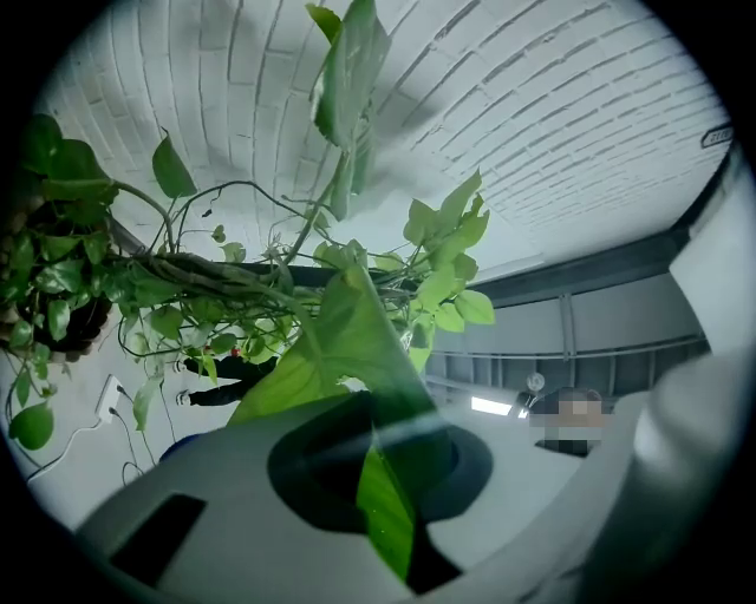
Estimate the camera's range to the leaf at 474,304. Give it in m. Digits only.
0.594

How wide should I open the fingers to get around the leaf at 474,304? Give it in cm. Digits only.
13.0

